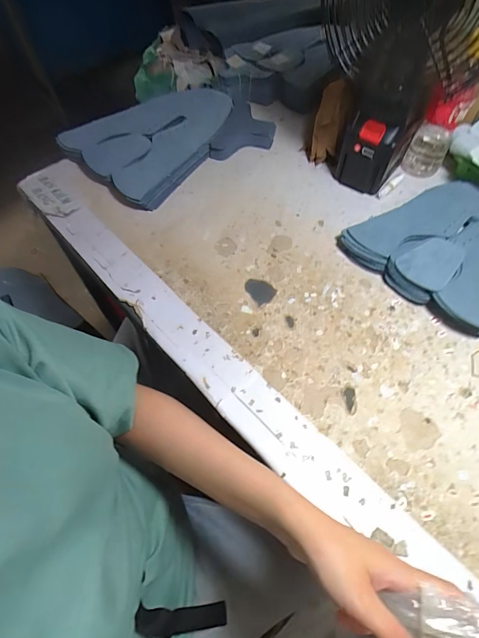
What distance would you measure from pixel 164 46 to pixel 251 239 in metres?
1.17

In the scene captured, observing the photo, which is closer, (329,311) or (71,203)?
(329,311)

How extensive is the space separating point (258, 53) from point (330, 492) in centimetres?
77.8

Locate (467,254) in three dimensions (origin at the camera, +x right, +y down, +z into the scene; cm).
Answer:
(29.9, -8.5, 45.1)

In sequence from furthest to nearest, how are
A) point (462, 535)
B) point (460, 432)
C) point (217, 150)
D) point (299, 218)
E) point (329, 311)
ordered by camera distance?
point (217, 150) → point (299, 218) → point (329, 311) → point (460, 432) → point (462, 535)

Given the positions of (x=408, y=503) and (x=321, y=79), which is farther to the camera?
(x=321, y=79)

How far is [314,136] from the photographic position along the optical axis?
22.33 inches

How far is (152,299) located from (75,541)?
279mm

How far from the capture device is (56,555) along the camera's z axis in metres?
0.21

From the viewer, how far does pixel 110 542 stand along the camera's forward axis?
0.27m

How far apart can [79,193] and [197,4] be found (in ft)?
3.39

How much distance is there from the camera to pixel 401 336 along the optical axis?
1.383 feet

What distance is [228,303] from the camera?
0.45 metres

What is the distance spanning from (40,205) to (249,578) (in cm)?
61.6

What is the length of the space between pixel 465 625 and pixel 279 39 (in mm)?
912

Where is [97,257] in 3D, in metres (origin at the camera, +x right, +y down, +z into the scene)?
(-0.200, -0.087, 0.485)

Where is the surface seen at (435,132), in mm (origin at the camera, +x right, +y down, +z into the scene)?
(309, -294, 543)

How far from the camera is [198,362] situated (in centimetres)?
40.0

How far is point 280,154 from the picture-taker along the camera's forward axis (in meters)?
0.61

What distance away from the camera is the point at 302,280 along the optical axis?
46.4cm

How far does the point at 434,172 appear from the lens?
56.8 centimetres

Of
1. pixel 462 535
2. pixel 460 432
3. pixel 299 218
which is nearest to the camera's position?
pixel 462 535
